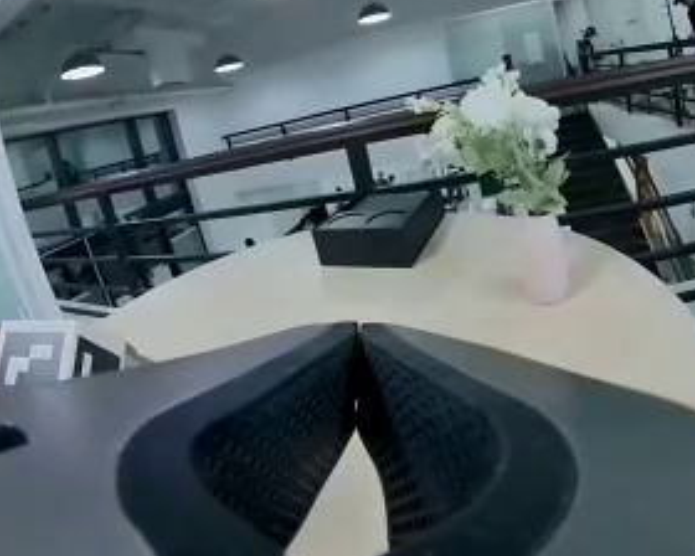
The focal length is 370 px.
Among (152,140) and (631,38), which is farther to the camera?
(152,140)

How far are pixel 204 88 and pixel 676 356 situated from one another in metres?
6.46

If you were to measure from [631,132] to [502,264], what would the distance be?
474.5cm

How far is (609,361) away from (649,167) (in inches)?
202.89

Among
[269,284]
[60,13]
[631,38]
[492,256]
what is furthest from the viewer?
[631,38]

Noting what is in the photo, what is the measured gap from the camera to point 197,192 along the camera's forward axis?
21.256ft

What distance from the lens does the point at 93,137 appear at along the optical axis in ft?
15.85

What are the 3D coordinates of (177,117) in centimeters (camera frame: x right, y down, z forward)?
(-311.6, -268.1, 598.0)

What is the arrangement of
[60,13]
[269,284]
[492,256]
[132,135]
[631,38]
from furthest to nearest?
[132,135] > [631,38] > [60,13] > [269,284] > [492,256]

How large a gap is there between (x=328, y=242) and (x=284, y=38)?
596.0 cm

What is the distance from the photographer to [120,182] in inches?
57.04

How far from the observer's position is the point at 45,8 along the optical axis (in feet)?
9.68

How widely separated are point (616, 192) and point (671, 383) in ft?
17.37

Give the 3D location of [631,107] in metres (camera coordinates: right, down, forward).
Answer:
(3.868, -2.008, 3.892)

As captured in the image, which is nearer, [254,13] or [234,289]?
[234,289]

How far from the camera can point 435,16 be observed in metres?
4.35

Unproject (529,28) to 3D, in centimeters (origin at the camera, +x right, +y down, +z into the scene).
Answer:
(278.0, -354.2, 433.0)

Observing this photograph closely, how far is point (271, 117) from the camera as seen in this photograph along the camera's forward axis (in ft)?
18.88

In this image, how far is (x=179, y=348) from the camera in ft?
2.01

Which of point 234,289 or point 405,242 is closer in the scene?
point 405,242

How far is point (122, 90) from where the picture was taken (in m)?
4.06

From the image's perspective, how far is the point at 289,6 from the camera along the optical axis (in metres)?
4.78

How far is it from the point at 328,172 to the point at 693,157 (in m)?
4.86
